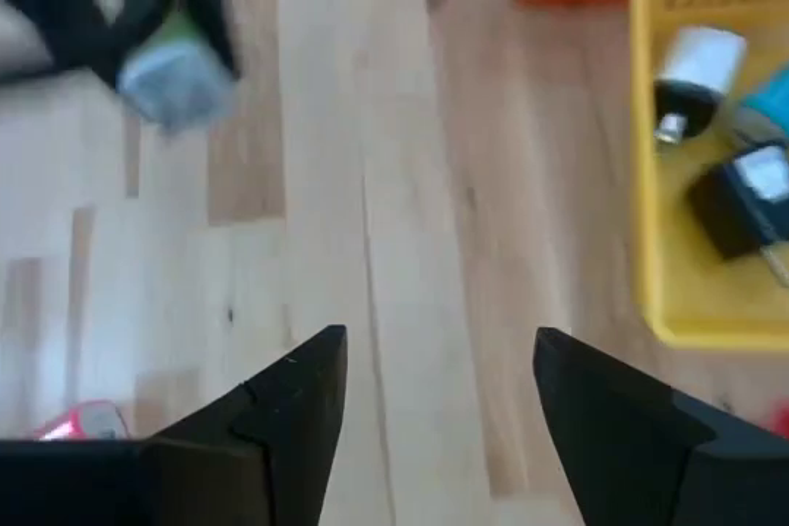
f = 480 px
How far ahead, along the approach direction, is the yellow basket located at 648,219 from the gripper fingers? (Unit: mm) 67 mm along the approach axis.
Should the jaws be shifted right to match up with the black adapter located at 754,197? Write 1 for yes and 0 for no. 1
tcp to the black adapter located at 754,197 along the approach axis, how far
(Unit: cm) Around 8.1 cm to go.
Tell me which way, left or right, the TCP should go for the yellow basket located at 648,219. Confirmed: right.
